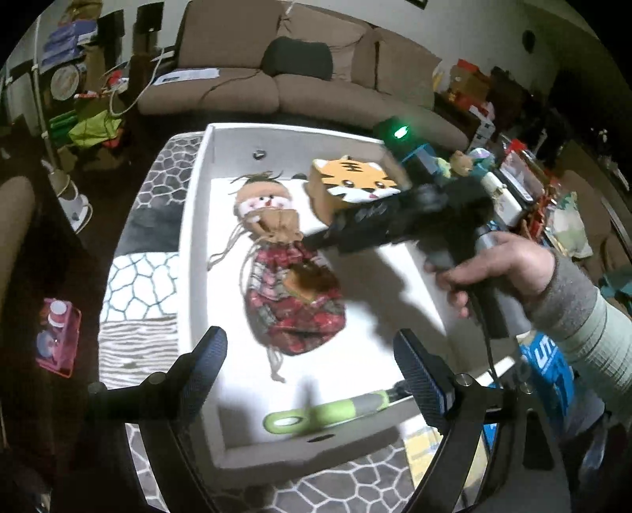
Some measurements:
What is the Euclidean distance between the orange tiger-face block at pixel <356, 186> and the patterned cloth at pixel <138, 276>? A rough figure will do.
Around 11 inches, point to point.
What is the Euclidean distance between the point at <457, 259> and the point at <369, 78>? A rough figure will do.
Around 59 inches, point to point.
What is the Euclidean distance between the point at <174, 274> and the point at <249, 365>? A rough figure will do.
Around 5 inches, point to point.
What is the Euclidean distance between the point at <226, 64> and the point at <240, 200>? A rough figure will do.
Around 44 inches, point to point.
whether the patterned cloth at pixel <138, 276> is farther from the viewer than the orange tiger-face block at pixel <356, 186>
No
Can you tell if the point at <226, 64> is closer to the camera than the point at <407, 366>?
No
Report the depth value at the point at <240, 200>. A rough figure will do.
11 inches from the camera.
